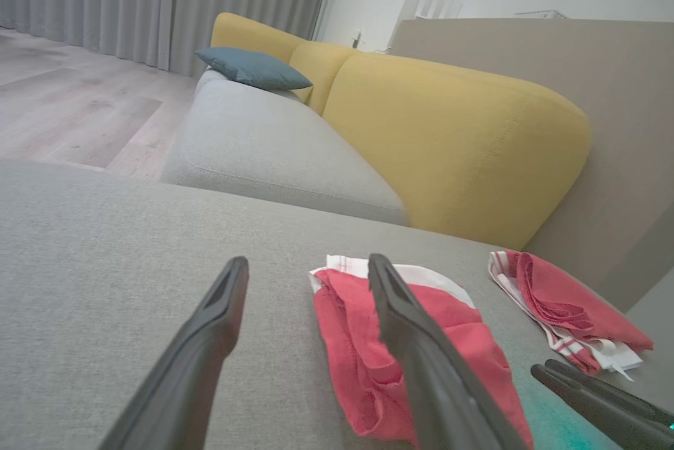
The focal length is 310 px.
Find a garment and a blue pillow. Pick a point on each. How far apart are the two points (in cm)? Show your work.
Garment: at (593, 335), depth ≈ 33.7 cm
Blue pillow: at (251, 67), depth ≈ 150.9 cm
Gap across the image ≈ 113.7 cm
Depth gap = 150.9 − 33.7 = 117.2 cm
Straight-line distance = √(gap across the image² + depth gap²) = √(113.7² + 117.2²) = 163.3 cm
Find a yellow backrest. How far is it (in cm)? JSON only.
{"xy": [473, 139], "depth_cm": 65.3}
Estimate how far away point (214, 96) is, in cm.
103.9
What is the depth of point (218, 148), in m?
0.63
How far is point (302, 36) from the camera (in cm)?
330.1
